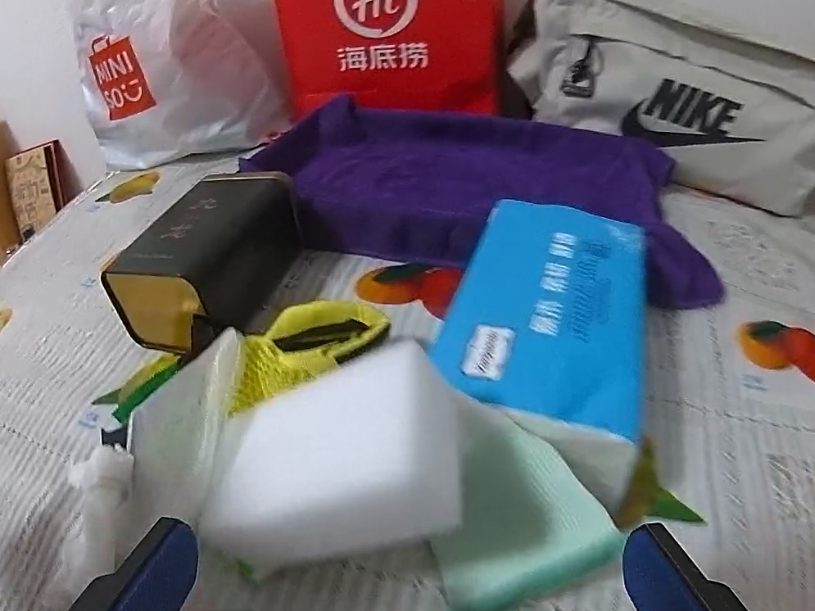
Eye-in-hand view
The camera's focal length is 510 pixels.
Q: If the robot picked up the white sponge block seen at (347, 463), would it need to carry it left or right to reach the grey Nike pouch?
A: right
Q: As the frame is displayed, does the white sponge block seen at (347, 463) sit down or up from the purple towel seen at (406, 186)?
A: down
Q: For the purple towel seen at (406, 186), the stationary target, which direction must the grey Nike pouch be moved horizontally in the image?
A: left
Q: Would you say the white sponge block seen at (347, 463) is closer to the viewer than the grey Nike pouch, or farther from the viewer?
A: closer
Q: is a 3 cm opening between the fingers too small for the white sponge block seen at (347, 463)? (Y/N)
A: Y
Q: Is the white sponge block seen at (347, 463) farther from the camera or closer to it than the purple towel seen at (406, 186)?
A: closer
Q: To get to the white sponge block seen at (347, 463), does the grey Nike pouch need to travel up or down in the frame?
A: down
